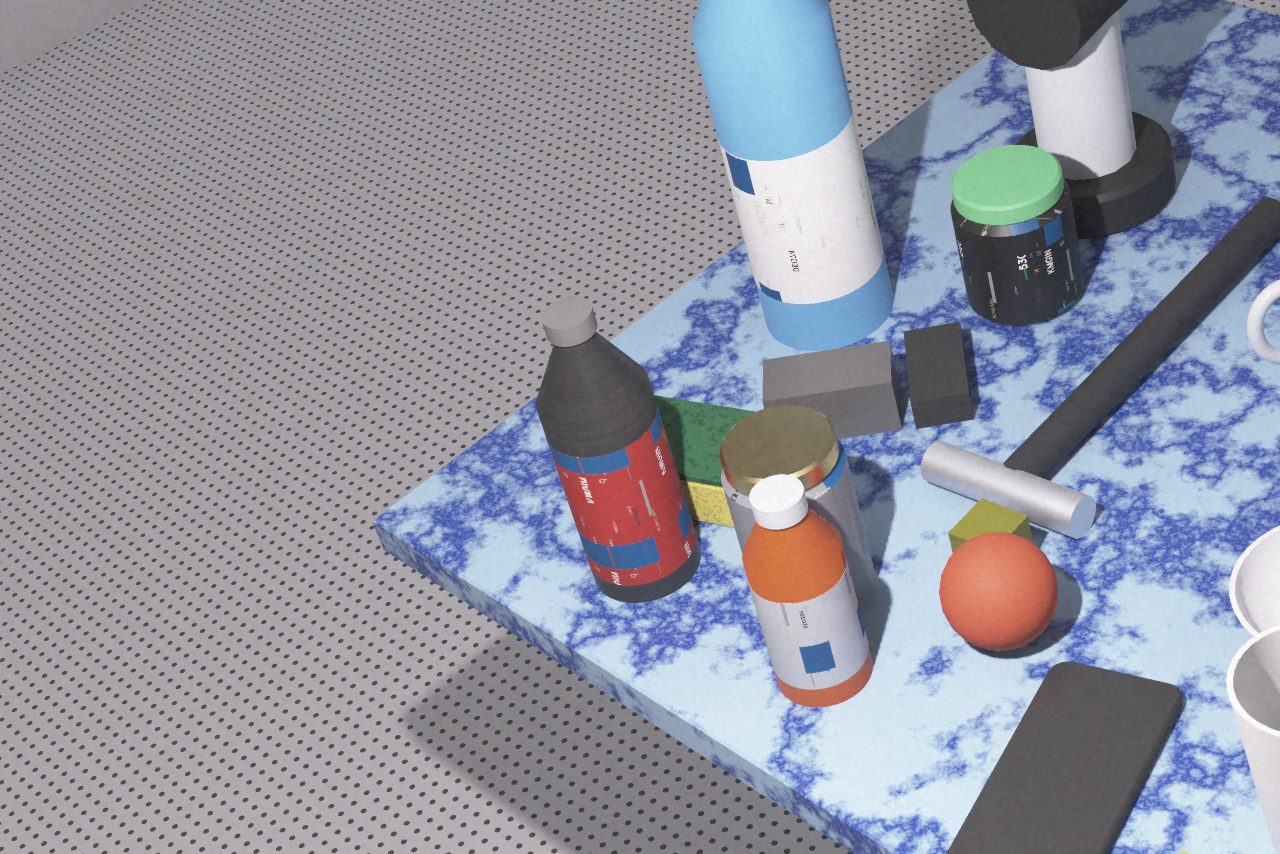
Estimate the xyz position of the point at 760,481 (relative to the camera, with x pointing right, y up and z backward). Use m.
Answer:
(0.066, -0.030, -1.387)

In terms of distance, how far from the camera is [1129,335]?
159.0cm

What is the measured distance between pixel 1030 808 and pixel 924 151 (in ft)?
2.10

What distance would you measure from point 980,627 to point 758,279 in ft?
1.19

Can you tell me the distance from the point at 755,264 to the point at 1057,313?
0.655ft

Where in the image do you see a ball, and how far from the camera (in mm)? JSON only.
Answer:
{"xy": [998, 591], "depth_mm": 1399}

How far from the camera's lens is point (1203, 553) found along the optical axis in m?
1.46

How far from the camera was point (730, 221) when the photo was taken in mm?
3094

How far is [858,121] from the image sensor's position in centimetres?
319.4

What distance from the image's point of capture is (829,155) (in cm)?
160.1

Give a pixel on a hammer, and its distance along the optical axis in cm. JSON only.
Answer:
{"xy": [1099, 393], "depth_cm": 155.6}

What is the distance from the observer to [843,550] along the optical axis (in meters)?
1.40

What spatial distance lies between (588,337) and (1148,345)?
372 millimetres

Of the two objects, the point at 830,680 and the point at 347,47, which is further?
the point at 347,47

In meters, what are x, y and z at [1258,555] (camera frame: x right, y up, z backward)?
(0.345, -0.072, -1.416)

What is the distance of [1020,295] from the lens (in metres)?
1.64

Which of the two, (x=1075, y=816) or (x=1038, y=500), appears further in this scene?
(x=1038, y=500)

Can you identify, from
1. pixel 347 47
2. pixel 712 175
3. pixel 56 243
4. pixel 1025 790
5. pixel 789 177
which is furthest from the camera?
pixel 347 47

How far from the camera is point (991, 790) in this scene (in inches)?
53.33
